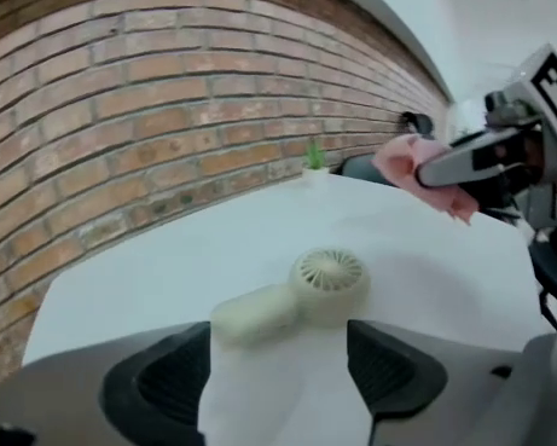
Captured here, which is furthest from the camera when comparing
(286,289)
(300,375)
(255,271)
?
(255,271)

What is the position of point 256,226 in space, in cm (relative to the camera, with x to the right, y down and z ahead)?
(-3.9, 0.6, 32.0)

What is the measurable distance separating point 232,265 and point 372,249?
19.2 centimetres

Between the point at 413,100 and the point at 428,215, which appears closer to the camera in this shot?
the point at 428,215

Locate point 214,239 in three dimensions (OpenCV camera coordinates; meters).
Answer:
(-0.109, 0.028, 0.298)

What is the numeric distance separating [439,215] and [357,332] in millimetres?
349

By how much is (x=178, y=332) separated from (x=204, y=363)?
2.2 centimetres

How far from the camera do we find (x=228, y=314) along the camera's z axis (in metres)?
0.136

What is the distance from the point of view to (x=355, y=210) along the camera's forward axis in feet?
1.095

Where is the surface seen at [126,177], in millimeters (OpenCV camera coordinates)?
(-307, -97, 302)

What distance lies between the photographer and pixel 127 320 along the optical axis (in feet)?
0.520

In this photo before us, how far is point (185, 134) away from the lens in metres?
0.350

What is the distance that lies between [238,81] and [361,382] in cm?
53.4

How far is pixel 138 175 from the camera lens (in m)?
0.317

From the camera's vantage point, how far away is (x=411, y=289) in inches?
6.33

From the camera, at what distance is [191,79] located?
1.029 feet

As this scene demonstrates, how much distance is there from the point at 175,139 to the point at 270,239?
29.6 centimetres

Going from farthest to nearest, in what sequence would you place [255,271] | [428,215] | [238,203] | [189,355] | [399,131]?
[399,131] → [238,203] → [428,215] → [255,271] → [189,355]

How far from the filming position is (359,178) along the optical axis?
0.666 metres

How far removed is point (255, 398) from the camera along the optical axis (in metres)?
0.098

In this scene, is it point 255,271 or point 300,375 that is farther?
point 255,271

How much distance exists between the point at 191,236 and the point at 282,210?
0.598ft

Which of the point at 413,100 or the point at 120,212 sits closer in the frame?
the point at 120,212
